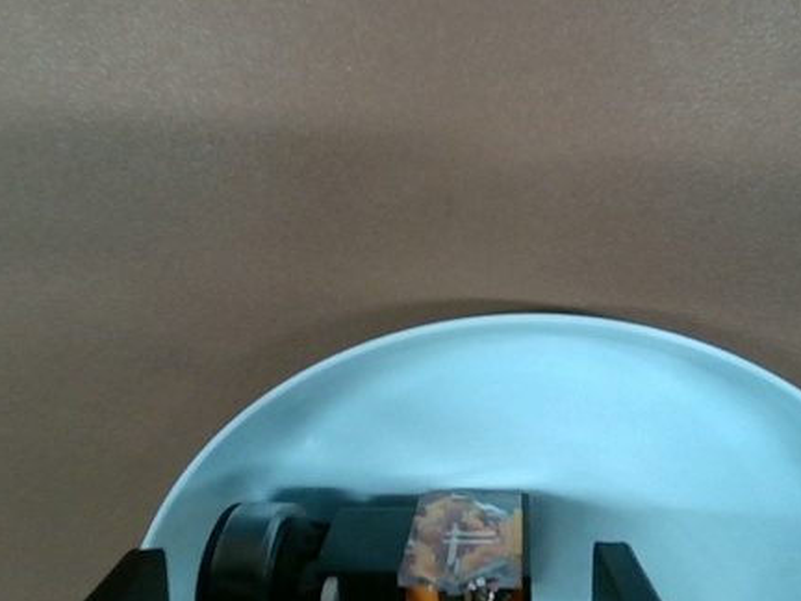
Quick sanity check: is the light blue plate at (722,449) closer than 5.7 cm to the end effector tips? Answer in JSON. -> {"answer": false}
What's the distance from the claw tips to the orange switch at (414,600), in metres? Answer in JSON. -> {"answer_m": 0.031}
